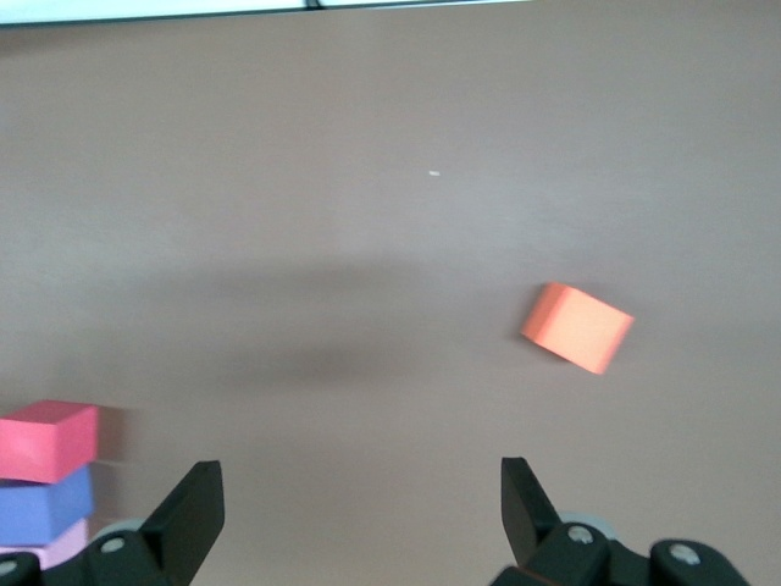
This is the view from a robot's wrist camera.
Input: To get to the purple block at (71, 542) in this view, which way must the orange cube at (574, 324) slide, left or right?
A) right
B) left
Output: B)
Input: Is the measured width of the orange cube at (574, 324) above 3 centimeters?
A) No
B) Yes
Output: B)
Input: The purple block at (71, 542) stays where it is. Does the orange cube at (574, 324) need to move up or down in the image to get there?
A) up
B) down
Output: B)
